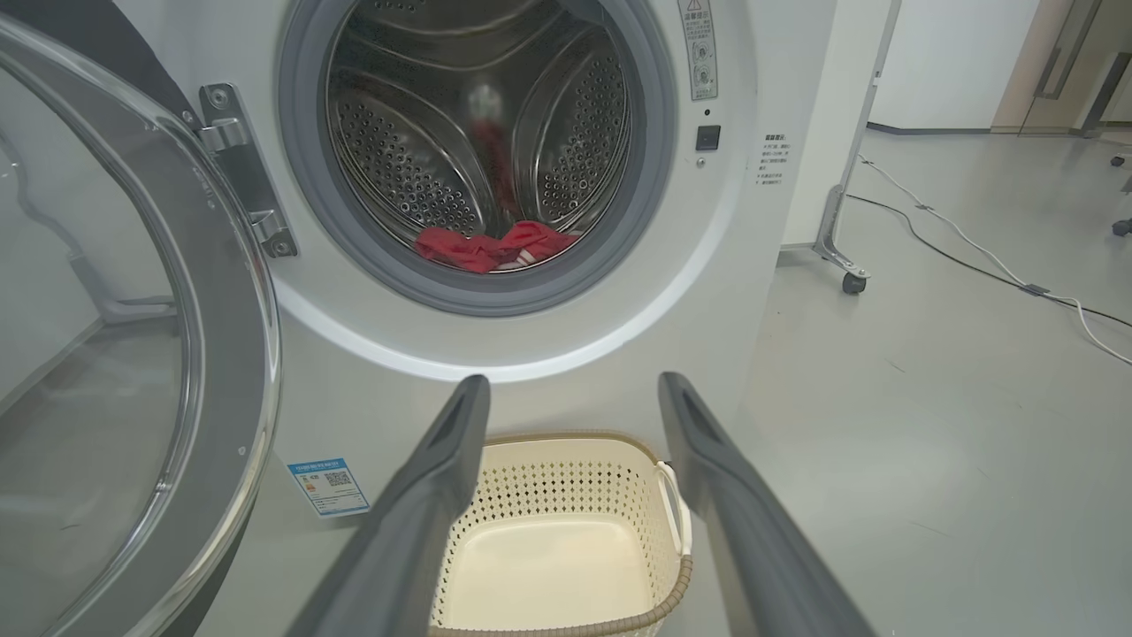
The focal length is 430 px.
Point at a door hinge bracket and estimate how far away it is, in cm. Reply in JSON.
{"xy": [225, 135], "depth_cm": 29.0}
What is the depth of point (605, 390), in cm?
48.6
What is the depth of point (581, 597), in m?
0.462
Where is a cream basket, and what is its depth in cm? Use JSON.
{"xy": [568, 554], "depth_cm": 50.1}
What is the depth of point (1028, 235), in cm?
130.9
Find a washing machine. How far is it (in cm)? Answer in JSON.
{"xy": [316, 131], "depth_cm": 31.4}
